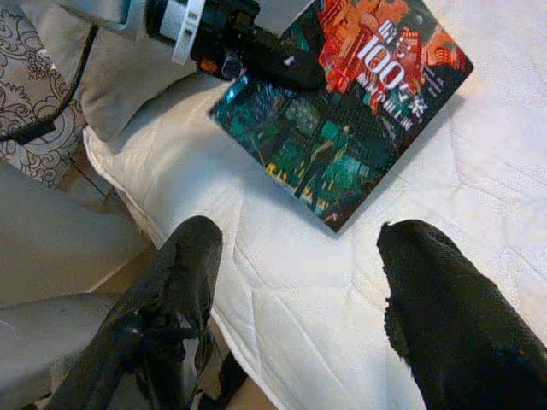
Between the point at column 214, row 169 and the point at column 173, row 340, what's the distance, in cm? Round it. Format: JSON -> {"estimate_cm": 29}
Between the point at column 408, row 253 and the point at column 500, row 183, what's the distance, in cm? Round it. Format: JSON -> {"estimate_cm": 23}
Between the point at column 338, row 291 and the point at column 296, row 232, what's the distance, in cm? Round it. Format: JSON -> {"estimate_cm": 6}
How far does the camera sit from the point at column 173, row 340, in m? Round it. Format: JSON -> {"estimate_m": 0.06}
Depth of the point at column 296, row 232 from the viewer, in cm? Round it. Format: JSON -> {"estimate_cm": 29}
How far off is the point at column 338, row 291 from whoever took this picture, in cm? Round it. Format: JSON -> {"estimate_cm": 25}
